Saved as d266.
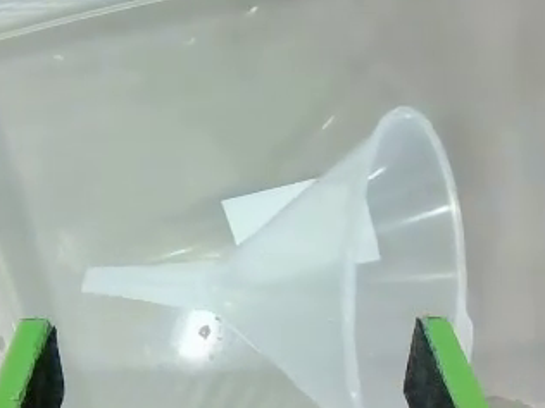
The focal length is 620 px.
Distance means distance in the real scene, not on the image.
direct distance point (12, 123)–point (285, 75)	10.9 centimetres
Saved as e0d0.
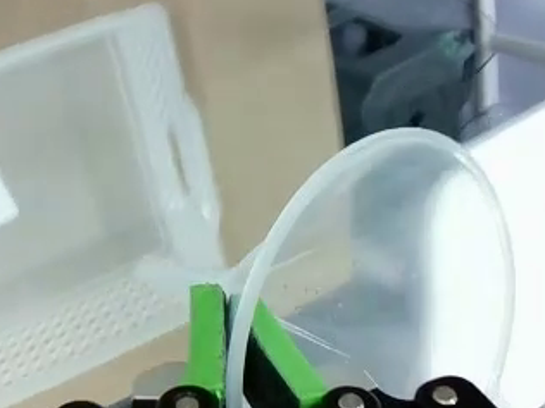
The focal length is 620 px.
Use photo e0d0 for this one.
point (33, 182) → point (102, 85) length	8.3 centimetres
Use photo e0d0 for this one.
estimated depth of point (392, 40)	136.4 centimetres
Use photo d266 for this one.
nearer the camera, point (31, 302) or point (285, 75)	Point (285, 75)
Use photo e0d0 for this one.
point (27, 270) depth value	43.1 centimetres
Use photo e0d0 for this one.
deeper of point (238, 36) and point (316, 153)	Point (316, 153)
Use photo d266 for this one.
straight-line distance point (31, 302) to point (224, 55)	14.0 centimetres
